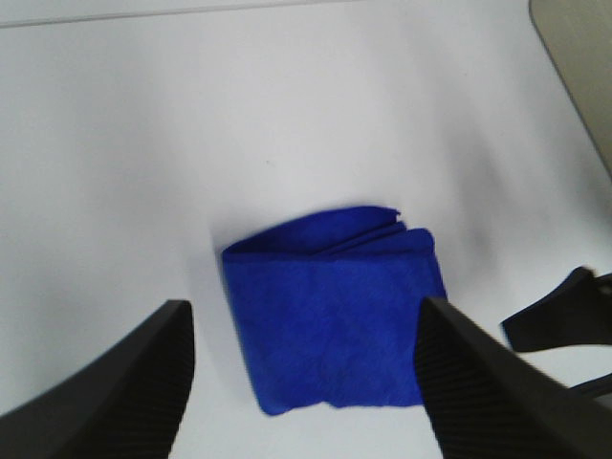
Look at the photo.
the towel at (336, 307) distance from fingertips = 21.8 cm
